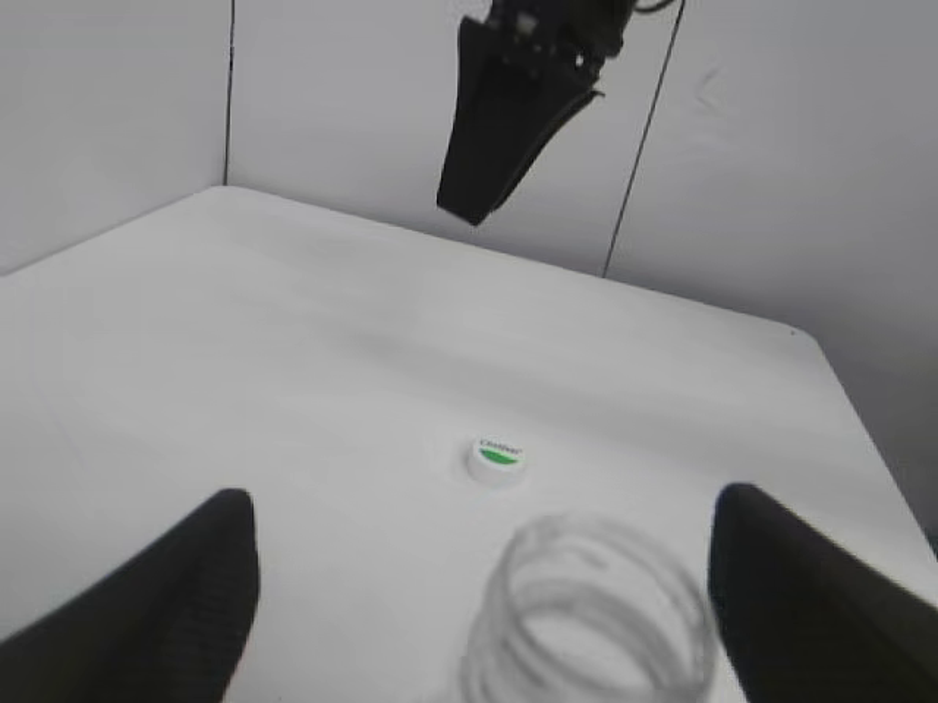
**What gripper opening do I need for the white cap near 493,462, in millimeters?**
Close to 30 mm.

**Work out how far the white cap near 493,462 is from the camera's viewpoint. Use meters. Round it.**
It's 0.36 m away.

